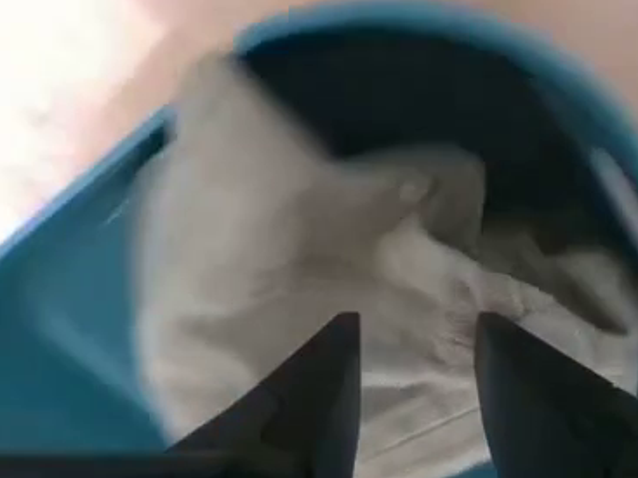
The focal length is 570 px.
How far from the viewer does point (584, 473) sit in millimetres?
63

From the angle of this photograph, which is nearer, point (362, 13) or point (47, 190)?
point (362, 13)

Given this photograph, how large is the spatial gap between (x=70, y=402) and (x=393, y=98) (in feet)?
0.691

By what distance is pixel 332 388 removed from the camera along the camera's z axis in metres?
0.073

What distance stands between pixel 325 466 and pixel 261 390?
0.013 meters

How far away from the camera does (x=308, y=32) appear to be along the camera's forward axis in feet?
0.585

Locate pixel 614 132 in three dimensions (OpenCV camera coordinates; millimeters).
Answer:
(102, -37, 186)

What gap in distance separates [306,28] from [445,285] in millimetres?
91

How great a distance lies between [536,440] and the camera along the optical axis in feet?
0.252

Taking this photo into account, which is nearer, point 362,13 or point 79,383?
point 362,13

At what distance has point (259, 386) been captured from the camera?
0.246 feet

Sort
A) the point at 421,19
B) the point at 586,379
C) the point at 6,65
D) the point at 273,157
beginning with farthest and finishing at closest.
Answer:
1. the point at 6,65
2. the point at 421,19
3. the point at 273,157
4. the point at 586,379

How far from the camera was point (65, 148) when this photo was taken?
0.778ft

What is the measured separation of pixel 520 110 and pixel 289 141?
0.292 ft

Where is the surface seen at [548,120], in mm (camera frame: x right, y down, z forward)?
(79, -41, 187)

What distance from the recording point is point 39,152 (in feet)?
0.789

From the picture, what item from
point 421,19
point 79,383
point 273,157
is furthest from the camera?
point 79,383

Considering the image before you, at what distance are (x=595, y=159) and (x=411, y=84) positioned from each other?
7.0cm

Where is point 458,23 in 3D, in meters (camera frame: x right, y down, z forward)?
(0.045, -0.070, 0.179)

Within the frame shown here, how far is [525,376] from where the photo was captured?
0.080 m

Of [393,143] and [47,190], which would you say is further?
[47,190]

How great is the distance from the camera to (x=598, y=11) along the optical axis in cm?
17.6

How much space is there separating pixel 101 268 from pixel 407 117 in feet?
0.491
